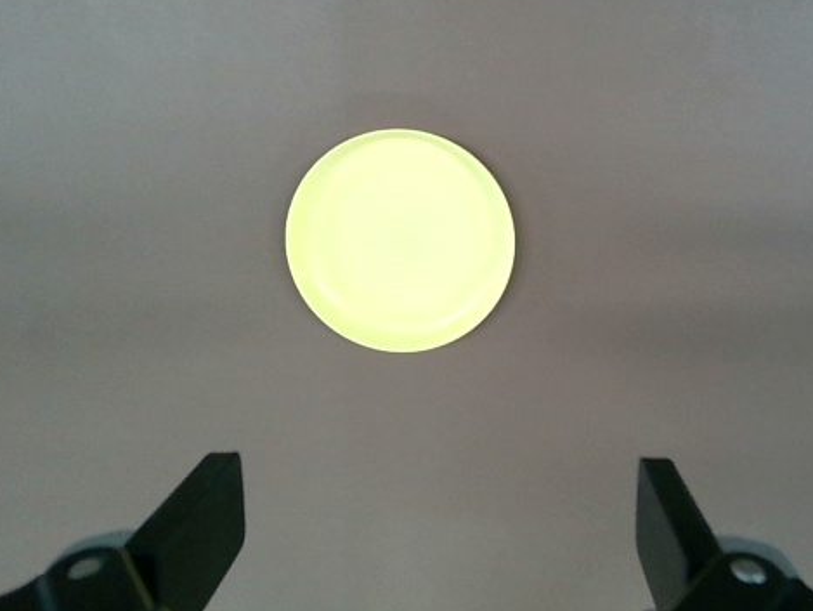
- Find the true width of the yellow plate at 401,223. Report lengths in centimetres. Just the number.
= 18.5
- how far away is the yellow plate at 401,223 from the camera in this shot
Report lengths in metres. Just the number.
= 0.553
